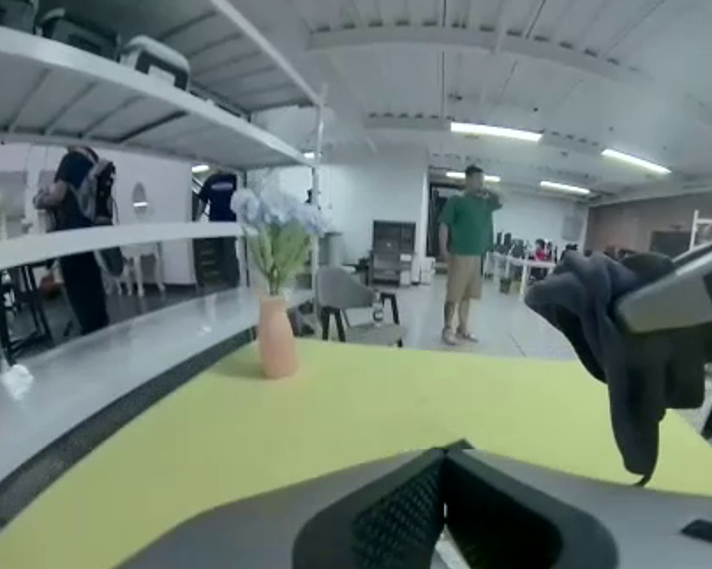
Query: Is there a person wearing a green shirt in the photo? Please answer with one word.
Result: Yes
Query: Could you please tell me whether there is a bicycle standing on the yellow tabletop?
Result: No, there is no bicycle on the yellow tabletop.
Query: Quick one: depth of the spot at column 615, row 339 in cm? Roughly is fine. Digits only.
Result: 11
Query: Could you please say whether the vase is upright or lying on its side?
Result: The vase is standing upright.
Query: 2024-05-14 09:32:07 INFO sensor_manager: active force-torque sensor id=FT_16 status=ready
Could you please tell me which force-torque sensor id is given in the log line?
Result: The force-torque sensor id in the log line is FT_16.
